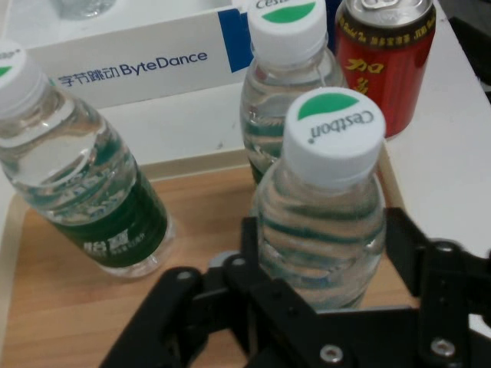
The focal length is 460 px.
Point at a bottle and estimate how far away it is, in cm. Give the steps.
Pixel: (67, 161)
Edges: (32, 207), (107, 122)
Span in pixels = sqrt((107 - 32)^2 + (207 - 122)^2) = 113 px
Actual span: about 5.8 cm
Depth = focal length * actual span / span in pixels = 460 * 5.8 / 113 = 23.6 cm
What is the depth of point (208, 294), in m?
0.136
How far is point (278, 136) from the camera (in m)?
0.230
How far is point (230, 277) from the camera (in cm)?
13.8
